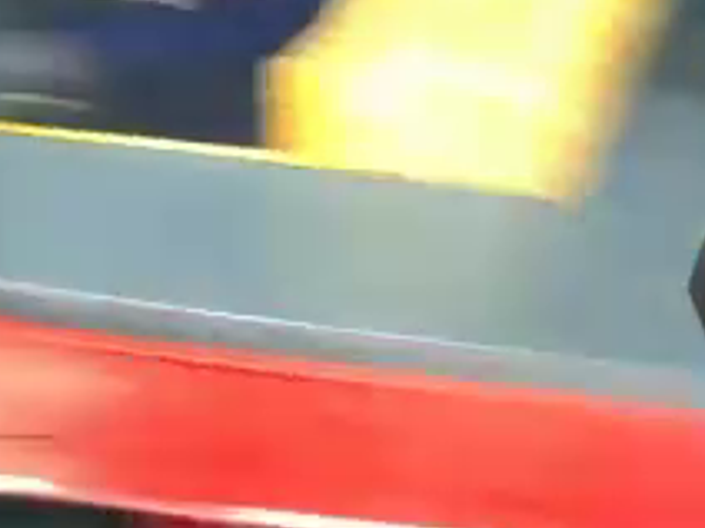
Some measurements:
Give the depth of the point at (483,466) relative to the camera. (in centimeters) 26.6 cm
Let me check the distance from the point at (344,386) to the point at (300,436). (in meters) 0.016 m
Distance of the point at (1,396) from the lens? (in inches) 10.0 in
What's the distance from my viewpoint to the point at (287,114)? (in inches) 13.0 in
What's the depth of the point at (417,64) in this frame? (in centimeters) 32.3 cm
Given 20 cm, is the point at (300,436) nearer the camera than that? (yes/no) no
